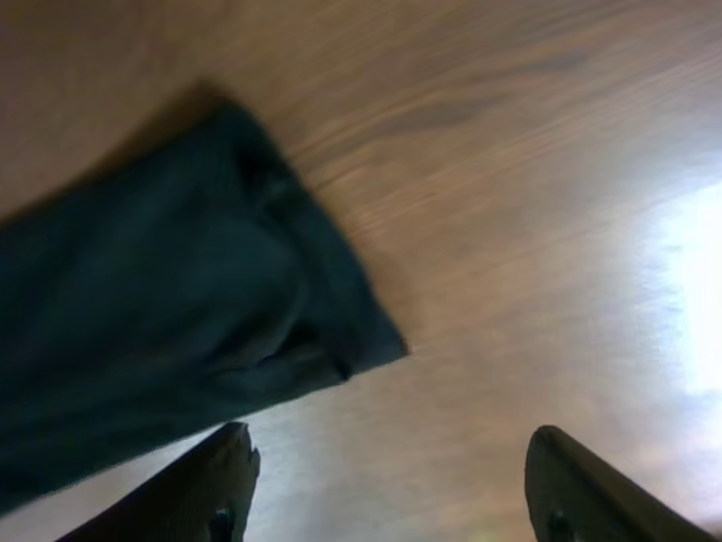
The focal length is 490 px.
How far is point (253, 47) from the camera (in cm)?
21.9
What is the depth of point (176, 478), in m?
0.068
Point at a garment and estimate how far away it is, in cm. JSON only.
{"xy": [161, 306], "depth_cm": 27.8}
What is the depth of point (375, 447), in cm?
31.3
